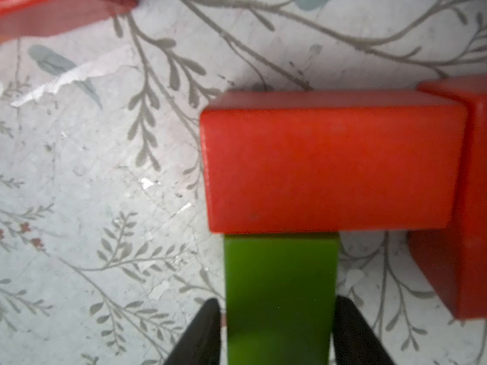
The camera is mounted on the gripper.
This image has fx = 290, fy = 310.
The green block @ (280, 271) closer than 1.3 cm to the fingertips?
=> Nope.
